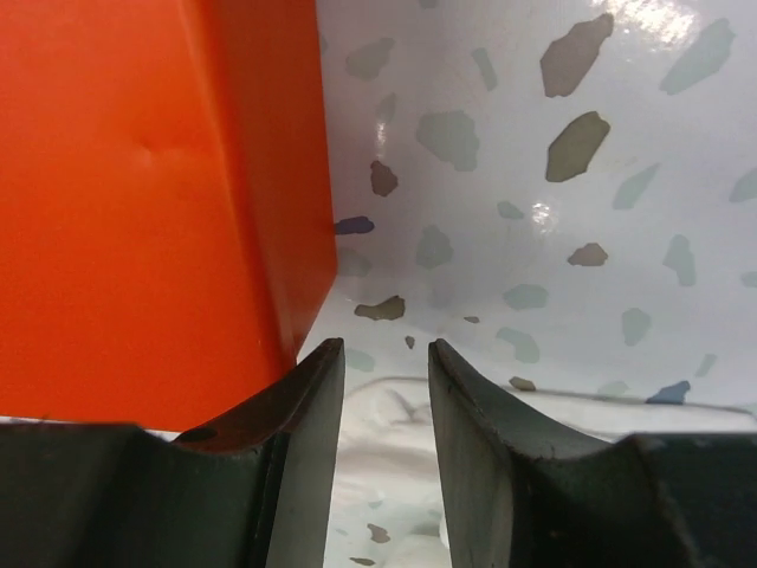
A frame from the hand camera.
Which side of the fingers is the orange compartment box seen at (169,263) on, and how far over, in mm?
left 46
